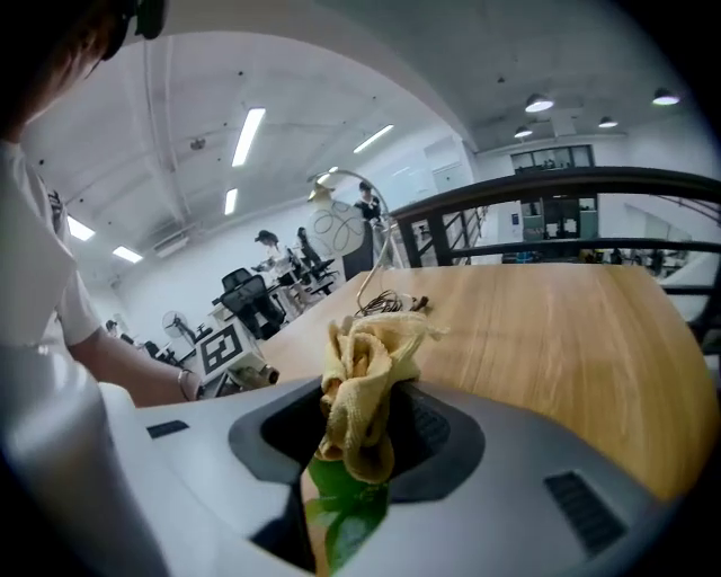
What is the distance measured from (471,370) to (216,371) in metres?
0.35

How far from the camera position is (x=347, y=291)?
2.631ft

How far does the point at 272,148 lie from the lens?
302.9cm

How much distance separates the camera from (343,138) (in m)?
3.79

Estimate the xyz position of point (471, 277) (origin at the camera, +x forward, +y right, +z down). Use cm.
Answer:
(47.7, 35.0, -4.5)

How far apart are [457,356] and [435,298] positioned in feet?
0.72

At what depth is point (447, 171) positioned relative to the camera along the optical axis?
12.011 ft

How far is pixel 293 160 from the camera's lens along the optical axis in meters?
3.94

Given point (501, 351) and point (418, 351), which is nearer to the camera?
point (501, 351)

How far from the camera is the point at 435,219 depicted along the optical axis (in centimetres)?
61.1

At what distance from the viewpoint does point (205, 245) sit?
3690 mm

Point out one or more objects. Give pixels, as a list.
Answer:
- cloth (366,378)

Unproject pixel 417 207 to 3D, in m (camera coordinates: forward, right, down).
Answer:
(0.621, 0.231, -0.336)

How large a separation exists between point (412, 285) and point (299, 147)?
4995mm

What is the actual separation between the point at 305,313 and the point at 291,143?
4.65 m

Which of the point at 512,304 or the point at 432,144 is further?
the point at 432,144

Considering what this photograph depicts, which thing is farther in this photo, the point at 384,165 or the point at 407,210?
the point at 384,165

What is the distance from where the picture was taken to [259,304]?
66.54 inches
